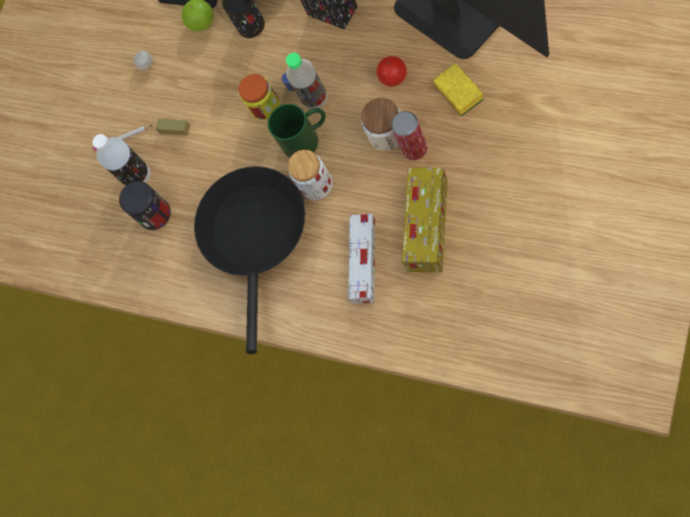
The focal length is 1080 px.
The jar near <258, 96> is at a depth of 224 centimetres.
The spot at pixel <246, 214> has a depth from the camera of 227 centimetres.
Looking through the camera, the box near <424, 220> is about 211 centimetres away.
The spot at pixel <479, 12> sits 221 centimetres from the camera.
The actual distance between the can near <409, 135> and the box near <424, 220> is close to 17 centimetres.
Going straight from the spot at pixel <297, 161> to the jar near <258, 96> covers 19 centimetres.
From where the picture was taken, the can near <409, 135> is about 211 centimetres away.
